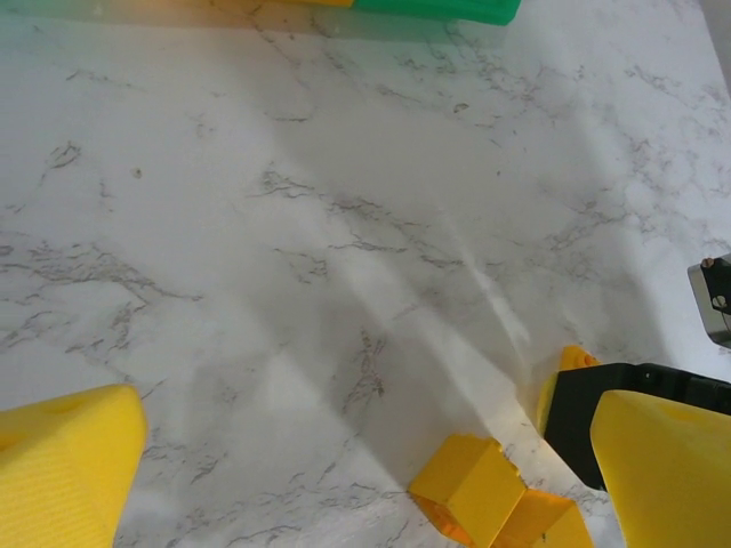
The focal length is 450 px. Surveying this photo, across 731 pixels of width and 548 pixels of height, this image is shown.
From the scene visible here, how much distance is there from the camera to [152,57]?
0.21 m

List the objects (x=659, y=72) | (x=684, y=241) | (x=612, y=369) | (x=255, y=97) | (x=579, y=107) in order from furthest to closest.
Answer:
(x=659, y=72) → (x=684, y=241) → (x=579, y=107) → (x=255, y=97) → (x=612, y=369)

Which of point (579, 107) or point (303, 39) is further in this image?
point (579, 107)

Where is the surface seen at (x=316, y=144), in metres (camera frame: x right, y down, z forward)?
(-0.025, -0.068, 0.237)

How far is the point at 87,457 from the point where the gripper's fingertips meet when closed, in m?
0.05

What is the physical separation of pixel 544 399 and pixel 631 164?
0.760ft

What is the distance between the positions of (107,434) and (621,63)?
48.3 centimetres

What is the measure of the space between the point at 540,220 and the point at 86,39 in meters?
0.28

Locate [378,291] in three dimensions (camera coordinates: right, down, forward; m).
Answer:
(0.008, 0.010, 0.237)

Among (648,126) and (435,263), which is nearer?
(435,263)

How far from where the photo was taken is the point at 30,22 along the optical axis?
0.607 ft

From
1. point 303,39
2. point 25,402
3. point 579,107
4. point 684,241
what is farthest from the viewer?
point 684,241

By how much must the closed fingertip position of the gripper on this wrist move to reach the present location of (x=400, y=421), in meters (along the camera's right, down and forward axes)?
(0.017, 0.046, 0.132)

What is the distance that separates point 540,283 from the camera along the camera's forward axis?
0.969 ft

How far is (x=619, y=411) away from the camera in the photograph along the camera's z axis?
86 mm

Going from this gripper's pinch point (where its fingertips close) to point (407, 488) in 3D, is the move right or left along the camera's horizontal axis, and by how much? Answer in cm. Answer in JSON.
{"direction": "right", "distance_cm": 2.0}

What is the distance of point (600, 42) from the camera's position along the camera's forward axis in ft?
1.30

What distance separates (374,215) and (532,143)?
0.500 feet

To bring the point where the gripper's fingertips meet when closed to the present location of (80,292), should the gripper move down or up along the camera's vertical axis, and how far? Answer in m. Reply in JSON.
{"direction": "up", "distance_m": 0.022}

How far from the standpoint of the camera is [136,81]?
20.0 centimetres

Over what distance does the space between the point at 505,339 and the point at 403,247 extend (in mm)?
87

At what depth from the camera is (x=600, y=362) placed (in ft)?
1.01

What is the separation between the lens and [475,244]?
276mm

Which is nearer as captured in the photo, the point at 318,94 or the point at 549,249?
the point at 318,94

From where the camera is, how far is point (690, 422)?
0.247 ft

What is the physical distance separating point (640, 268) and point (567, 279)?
0.298ft

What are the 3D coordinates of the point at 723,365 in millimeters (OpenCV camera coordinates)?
(309, 81, 380)
